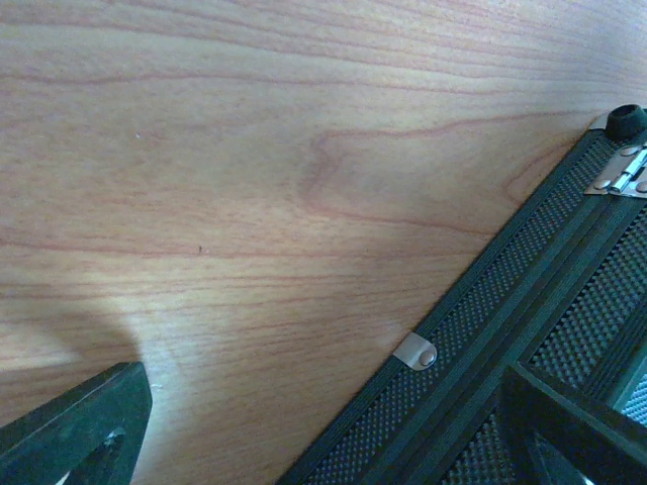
Measured from the fingertips, the silver hinge at (417, 351) is 5.1 cm away.
Getting the TCP in line with the black case at (551, 300) takes 7.3 cm right and 0.2 cm up.
The approach-axis offset between the TCP and the black case at (551, 300) is 3.5 cm.
